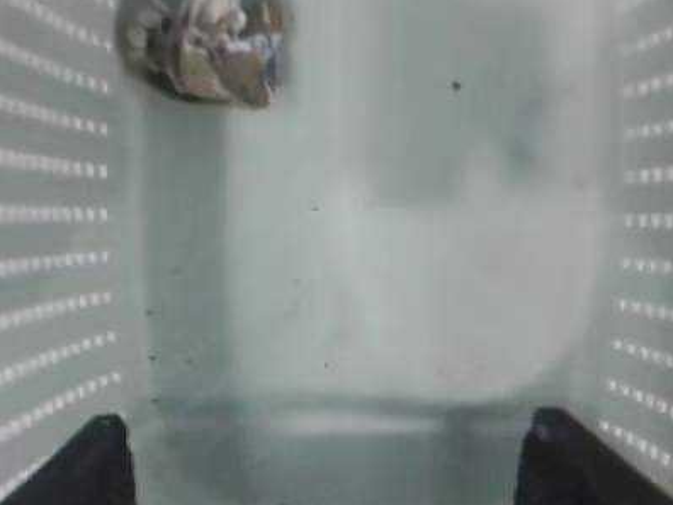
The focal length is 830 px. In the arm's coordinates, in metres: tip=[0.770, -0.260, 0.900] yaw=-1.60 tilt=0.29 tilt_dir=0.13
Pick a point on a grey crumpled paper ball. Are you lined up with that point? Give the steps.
Grey crumpled paper ball: pixel (203, 41)
Where the gripper would land: (331, 302)
Gap right in the picture: about -0.031 m
Gap up in the picture: about 0.067 m
Picture right, in the arm's axes = (cos(yaw), sin(yaw)) = (cos(-1.60), sin(-1.60)) = (-0.029, -1.000)
Picture up, in the arm's axes = (-sin(yaw), cos(yaw)) = (1.000, -0.029)
Move = gap right * picture right + gap up * picture up = -0.031 * (-0.029, -1.000) + 0.067 * (1.000, -0.029) = (0.068, 0.029) m
Goal = tip + move = (0.770, -0.260) + (0.068, 0.029) = (0.838, -0.231) m
Distance to move = sqrt(0.068^2 + 0.029^2) = 0.074 m
Lined up (within 0.02 m)? 0.074 >= 0.02, so no
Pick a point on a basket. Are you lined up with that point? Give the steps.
Basket: pixel (19, 225)
Where the gripper would land: (331, 302)
Gap right in the picture: about -0.066 m
Gap up in the picture: about 0.025 m
Picture right, in the arm's axes = (cos(yaw), sin(yaw)) = (cos(-1.60), sin(-1.60)) = (-0.029, -1.000)
Picture up, in the arm's axes = (-sin(yaw), cos(yaw)) = (1.000, -0.029)
Move = gap right * picture right + gap up * picture up = -0.066 * (-0.029, -1.000) + 0.025 * (1.000, -0.029) = (0.027, 0.065) m
Goal = tip + move = (0.770, -0.260) + (0.027, 0.065) = (0.797, -0.195) m
Distance to move = sqrt(0.027^2 + 0.065^2) = 0.070 m
Lined up (within 0.02 m)? 0.070 >= 0.02, so no
